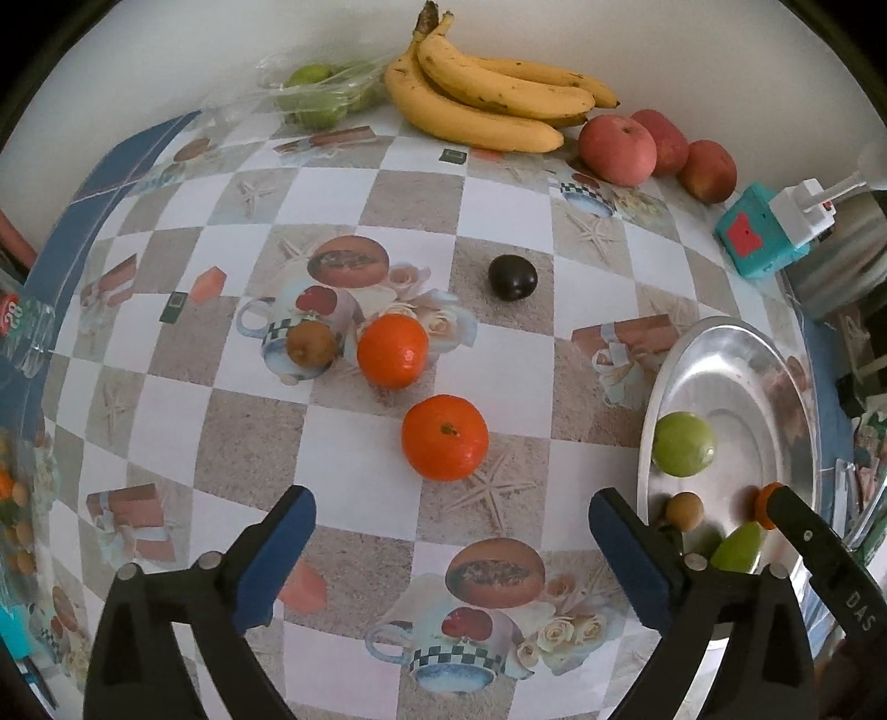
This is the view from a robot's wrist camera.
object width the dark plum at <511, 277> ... 2.9 cm.
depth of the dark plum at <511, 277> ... 18.2 cm.
